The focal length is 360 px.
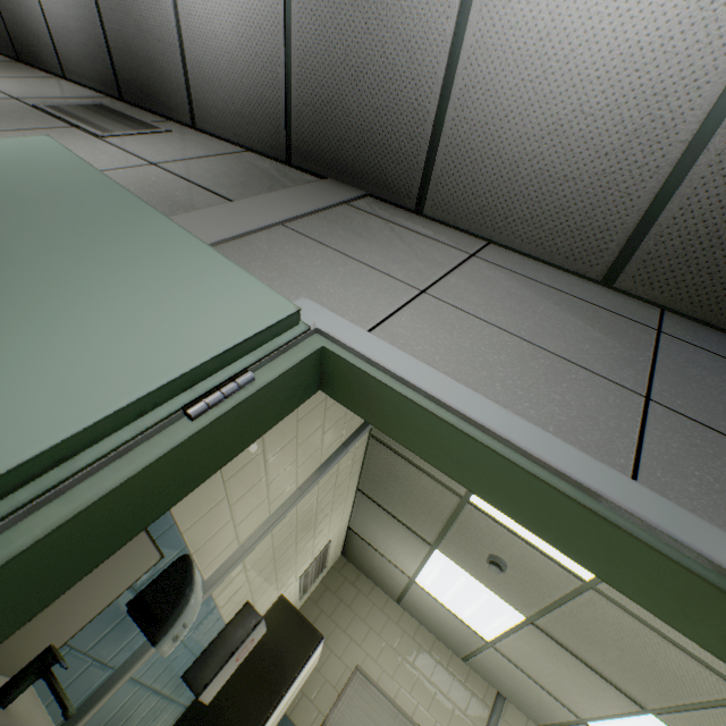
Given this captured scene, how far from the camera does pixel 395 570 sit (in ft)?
14.8

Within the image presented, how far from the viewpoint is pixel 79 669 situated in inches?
60.9

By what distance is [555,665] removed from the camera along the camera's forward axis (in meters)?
3.41

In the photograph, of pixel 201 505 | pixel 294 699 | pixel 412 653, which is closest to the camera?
pixel 201 505

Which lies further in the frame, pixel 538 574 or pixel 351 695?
pixel 351 695

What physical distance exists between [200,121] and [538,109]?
240 centimetres

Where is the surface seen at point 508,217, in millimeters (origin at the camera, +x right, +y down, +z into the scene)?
(705, -705, 1756)

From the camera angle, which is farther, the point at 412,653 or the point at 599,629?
the point at 412,653

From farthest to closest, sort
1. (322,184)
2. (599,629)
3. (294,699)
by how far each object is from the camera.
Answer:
(294,699) > (599,629) > (322,184)

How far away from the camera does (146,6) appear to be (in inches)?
97.0

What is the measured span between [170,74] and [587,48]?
108 inches

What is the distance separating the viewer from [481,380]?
3.57 feet

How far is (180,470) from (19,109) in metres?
3.40

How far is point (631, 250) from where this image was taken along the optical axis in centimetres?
154

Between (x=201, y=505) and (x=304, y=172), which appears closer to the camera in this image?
(x=201, y=505)

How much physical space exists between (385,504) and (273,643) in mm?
1574

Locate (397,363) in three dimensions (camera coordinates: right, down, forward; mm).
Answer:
(100, 2, 1049)

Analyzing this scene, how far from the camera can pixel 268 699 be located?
3.00 m

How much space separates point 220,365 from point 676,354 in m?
1.57

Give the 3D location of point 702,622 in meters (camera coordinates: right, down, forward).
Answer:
(0.73, 0.56, 0.78)

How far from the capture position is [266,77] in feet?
7.15

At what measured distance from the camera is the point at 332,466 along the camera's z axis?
9.36 ft

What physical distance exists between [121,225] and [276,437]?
1.20 meters
